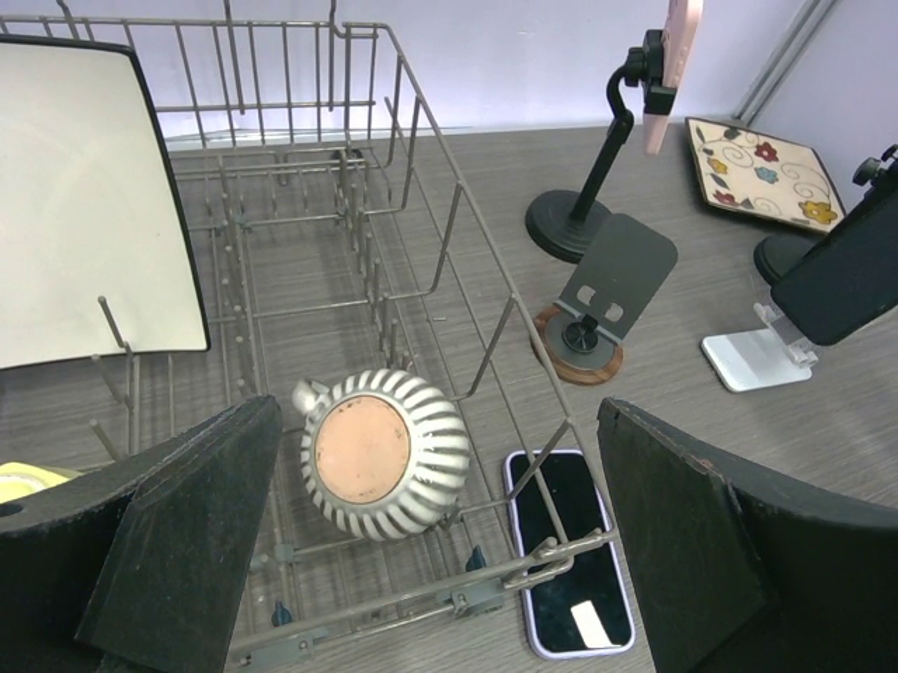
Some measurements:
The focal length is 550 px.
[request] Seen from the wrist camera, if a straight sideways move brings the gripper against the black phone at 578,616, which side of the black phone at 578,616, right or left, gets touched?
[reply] Left
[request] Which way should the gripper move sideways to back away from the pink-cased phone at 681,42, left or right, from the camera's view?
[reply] Left
